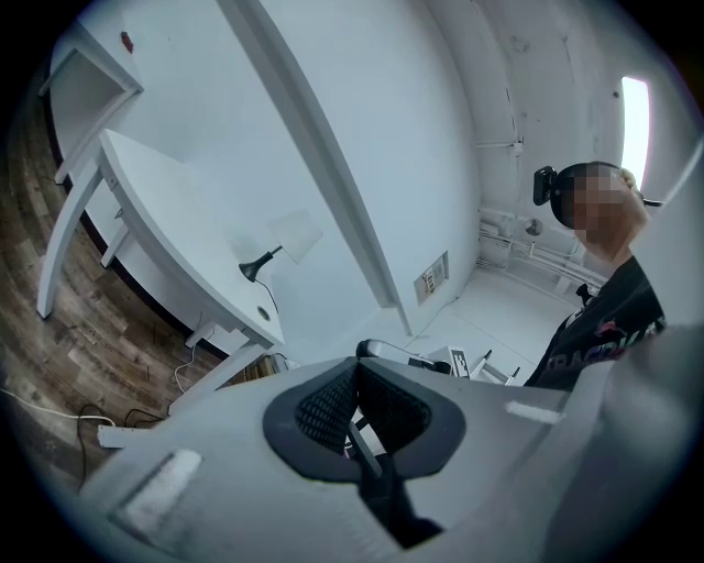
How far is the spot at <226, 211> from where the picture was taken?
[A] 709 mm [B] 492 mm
[A]
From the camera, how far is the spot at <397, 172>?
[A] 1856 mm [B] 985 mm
[B]
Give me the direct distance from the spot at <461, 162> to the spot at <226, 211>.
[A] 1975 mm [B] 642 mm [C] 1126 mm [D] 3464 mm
[A]
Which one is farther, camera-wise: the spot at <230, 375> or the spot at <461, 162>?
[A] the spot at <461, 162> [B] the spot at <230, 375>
[A]
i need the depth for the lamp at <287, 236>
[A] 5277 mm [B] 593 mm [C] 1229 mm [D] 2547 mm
[B]
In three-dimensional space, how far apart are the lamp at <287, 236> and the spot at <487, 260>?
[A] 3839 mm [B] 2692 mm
[B]
